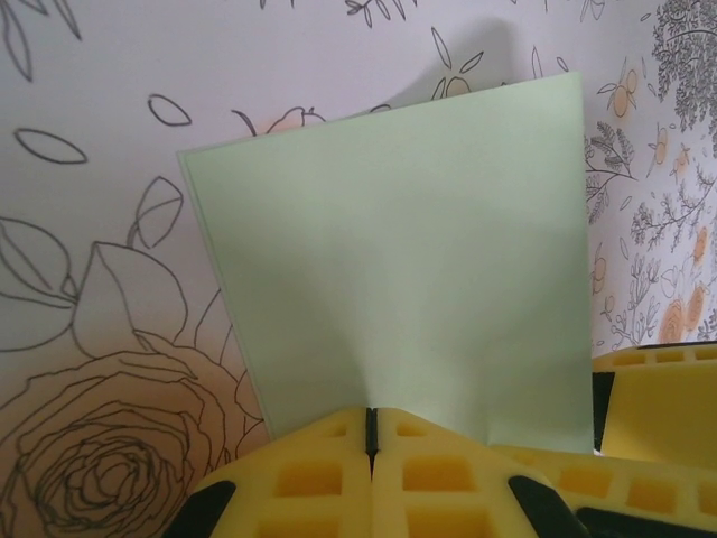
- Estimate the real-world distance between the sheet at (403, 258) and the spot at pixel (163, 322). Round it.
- ~5 cm
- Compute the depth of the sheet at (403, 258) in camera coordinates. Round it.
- ~9 cm
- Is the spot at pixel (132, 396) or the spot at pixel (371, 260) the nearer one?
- the spot at pixel (132, 396)
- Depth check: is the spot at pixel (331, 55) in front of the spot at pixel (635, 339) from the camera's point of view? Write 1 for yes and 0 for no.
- 1
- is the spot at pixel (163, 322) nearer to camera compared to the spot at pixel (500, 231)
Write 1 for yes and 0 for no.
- 1
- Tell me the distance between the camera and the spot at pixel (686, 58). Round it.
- ~19 cm
